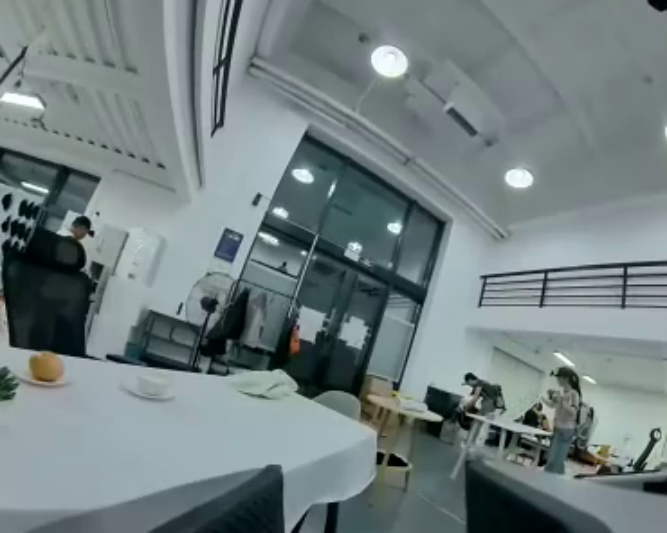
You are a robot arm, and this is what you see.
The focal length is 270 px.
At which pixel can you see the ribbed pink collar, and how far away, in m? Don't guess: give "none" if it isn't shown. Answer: none
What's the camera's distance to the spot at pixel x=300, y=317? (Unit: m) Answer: ~4.4m
